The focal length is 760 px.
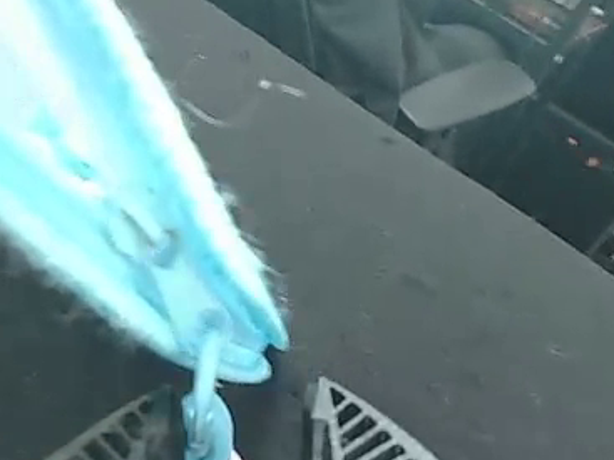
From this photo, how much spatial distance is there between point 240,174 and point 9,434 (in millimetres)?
179

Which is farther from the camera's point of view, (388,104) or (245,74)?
(388,104)

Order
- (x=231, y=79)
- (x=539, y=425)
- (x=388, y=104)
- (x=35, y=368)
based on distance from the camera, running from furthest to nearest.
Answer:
1. (x=388, y=104)
2. (x=231, y=79)
3. (x=539, y=425)
4. (x=35, y=368)

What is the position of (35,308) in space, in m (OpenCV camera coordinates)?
(-0.094, 0.027, 0.256)

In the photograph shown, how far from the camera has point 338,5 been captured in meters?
0.768

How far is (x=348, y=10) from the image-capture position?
778 millimetres

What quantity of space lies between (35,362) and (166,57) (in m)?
0.225

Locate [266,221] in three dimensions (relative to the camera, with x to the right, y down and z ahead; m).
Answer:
(-0.018, -0.004, 0.344)

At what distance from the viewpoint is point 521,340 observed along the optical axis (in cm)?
35.2

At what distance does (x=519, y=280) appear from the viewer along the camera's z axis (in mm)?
388

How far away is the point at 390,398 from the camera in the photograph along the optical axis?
0.960 feet

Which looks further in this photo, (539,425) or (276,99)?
(276,99)

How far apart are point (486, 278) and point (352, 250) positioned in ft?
0.236

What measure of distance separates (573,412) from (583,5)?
3.550 ft

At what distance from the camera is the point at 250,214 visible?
1.126ft

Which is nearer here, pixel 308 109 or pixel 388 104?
pixel 308 109

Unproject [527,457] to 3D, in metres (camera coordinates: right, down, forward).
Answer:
(0.085, 0.088, 0.298)

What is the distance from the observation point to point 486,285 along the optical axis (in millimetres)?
374

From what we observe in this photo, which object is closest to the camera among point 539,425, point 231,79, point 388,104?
point 539,425

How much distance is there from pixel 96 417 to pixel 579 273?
0.280 meters

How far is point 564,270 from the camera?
16.19 inches

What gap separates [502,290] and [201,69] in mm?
199

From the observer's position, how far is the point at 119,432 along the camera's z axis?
0.114 metres
